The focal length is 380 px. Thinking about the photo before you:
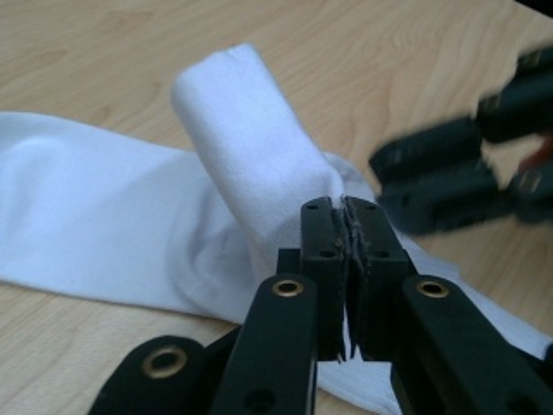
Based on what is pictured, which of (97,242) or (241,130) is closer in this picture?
(241,130)

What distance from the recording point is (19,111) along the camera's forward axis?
204 millimetres

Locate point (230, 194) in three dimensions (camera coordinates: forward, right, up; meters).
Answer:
(0.102, -0.012, 0.003)

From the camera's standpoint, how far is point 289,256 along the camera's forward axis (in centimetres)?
8.4

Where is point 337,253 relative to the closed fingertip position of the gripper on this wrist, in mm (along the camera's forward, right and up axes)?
(-38, -5, -2)

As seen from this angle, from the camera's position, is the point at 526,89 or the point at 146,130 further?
the point at 146,130

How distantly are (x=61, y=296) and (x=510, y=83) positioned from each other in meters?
0.190

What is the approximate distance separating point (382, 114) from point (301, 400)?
21.6cm

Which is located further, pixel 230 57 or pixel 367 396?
pixel 367 396

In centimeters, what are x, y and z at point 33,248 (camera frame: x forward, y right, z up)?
(16.2, -10.1, -1.7)

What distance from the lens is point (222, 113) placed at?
10.8 centimetres

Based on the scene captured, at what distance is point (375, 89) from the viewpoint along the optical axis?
0.249 meters

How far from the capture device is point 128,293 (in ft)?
0.508

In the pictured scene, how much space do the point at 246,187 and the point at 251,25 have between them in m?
0.217

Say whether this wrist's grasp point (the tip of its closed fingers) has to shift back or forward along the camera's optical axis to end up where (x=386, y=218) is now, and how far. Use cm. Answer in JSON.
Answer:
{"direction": "back", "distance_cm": 2.5}

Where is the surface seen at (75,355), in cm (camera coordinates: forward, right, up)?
(14.0, -7.3, -5.4)

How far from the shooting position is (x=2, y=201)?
17.3 centimetres

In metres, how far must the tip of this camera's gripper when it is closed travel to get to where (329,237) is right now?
0.033

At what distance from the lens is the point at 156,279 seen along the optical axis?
15.9 centimetres

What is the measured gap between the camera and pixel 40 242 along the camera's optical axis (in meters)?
0.164

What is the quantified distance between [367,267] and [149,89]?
195 millimetres

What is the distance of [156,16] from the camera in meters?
0.268

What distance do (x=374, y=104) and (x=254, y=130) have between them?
157 millimetres

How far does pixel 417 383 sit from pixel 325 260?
2.7 cm

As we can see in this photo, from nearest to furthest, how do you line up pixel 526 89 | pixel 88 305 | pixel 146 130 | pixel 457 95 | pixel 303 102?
1. pixel 526 89
2. pixel 88 305
3. pixel 146 130
4. pixel 303 102
5. pixel 457 95

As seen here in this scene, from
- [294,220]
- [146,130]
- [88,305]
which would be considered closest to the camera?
[294,220]

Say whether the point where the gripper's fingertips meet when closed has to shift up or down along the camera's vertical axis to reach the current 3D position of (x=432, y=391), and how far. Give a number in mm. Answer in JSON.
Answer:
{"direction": "down", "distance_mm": 22}
